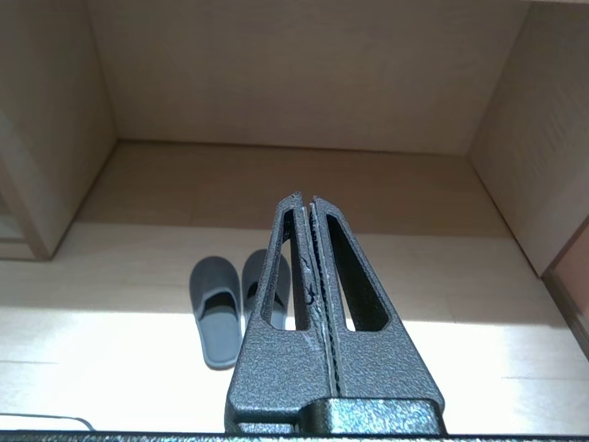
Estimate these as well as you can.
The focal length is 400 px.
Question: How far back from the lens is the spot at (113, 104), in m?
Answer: 1.199 m

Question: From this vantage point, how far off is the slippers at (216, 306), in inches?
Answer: 32.7 in

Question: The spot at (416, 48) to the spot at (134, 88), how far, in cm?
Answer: 82.9 cm

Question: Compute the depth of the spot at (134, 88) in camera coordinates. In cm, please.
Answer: 116.7 cm

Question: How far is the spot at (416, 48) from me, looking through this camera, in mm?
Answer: 1107 mm

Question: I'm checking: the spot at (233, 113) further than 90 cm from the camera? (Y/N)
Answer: Y

